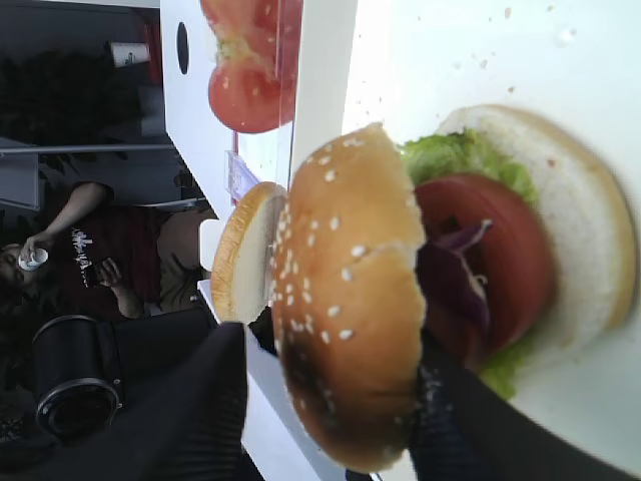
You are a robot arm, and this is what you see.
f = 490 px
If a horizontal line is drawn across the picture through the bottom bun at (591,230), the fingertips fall below it.
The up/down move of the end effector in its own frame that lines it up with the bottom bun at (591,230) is 2.9 centimeters up.
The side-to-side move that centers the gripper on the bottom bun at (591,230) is 6.6 centimeters to the right.
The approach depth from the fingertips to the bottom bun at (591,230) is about 1.3 centimeters.
